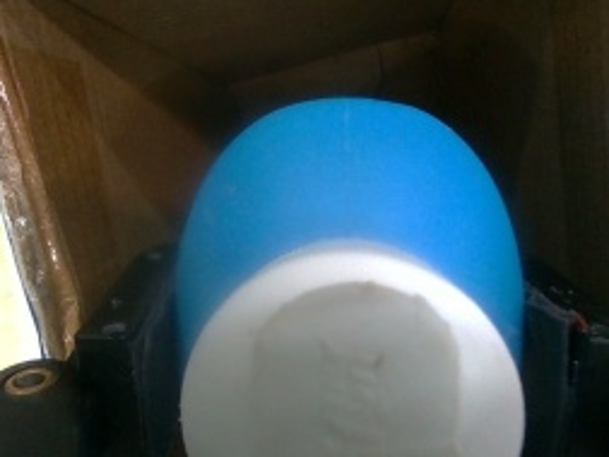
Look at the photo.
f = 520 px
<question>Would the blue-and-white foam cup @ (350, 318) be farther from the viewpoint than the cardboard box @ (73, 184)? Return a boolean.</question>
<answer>False</answer>
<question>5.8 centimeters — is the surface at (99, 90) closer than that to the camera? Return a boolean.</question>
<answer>False</answer>
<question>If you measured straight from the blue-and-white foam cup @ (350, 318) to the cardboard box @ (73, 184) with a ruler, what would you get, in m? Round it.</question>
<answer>Approximately 0.06 meters.</answer>
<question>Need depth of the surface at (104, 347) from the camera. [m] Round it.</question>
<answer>Approximately 0.07 meters.</answer>
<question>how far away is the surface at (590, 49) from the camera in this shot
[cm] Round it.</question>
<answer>Approximately 9 centimeters.</answer>
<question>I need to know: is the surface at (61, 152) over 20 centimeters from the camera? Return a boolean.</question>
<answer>False</answer>
